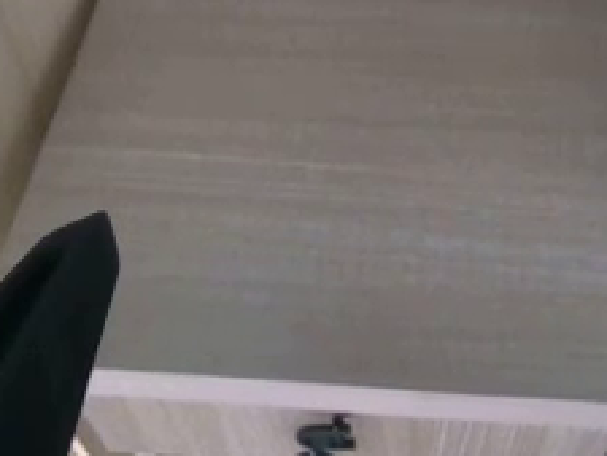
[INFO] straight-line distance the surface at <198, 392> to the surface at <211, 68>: 20.0 centimeters.
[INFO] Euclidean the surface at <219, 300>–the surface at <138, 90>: 15.1 centimeters.
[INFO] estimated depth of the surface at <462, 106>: 49.5 centimeters.
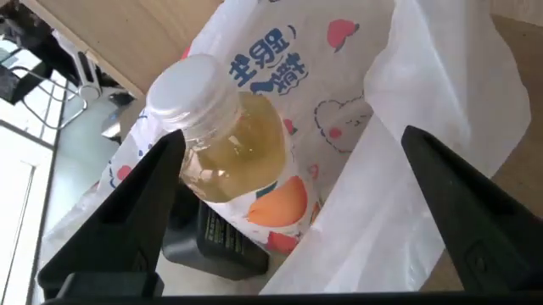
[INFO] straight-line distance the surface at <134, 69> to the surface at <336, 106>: 44.1 centimeters.
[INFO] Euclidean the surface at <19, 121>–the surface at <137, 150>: 290.0 centimeters.
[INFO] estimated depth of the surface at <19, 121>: 231.1 centimeters.
